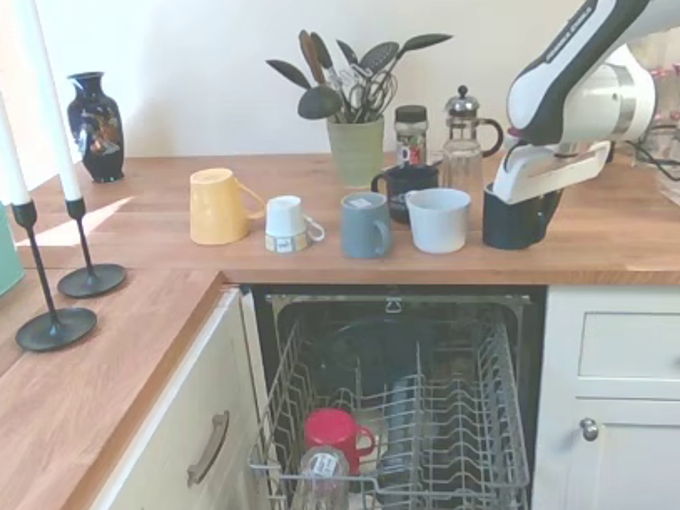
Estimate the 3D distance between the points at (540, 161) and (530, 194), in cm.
5.5
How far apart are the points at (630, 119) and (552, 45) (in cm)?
13.9
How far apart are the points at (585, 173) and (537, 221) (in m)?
0.101
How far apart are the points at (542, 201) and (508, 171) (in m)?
0.106
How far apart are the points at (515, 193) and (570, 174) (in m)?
0.111
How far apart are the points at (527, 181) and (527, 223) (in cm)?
11.8
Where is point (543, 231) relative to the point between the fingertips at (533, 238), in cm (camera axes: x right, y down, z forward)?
1.1, -1.1, -1.4
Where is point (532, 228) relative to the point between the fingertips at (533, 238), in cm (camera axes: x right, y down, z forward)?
-1.1, -1.6, -2.7
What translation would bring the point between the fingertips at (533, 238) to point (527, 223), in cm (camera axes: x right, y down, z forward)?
-1.7, -2.4, -2.1
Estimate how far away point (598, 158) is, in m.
1.004
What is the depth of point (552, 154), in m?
0.939
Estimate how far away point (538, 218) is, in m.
1.019
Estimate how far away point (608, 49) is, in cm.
68.9
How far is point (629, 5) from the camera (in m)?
0.645
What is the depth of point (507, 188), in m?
0.937
